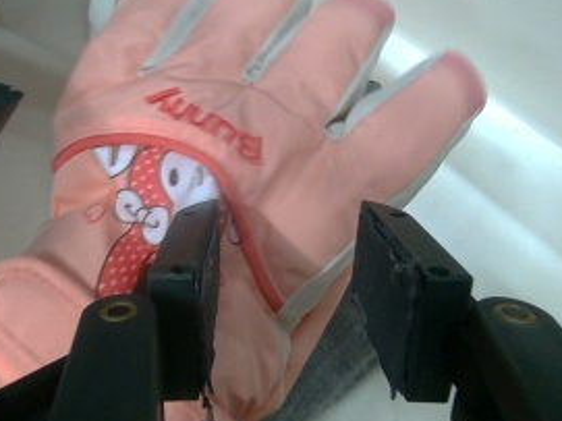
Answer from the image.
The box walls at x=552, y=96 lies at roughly 22.1cm from the camera.
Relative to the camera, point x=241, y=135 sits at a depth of 9.6cm.
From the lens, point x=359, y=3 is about 13.4cm away.
